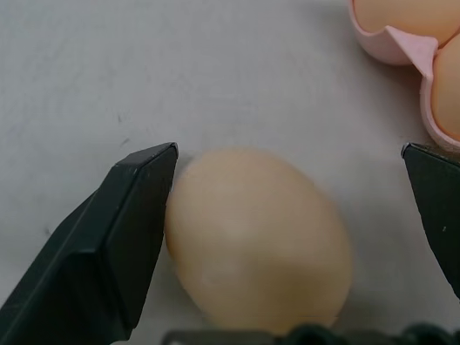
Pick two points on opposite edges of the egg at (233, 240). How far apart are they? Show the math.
Physical size ≈ 4.5 cm
Opposite edges: (166, 240), (348, 240)
Size in the image = 348 - 166 = 182 px
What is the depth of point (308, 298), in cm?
7.4
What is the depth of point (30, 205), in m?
0.10
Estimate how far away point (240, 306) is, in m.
0.07
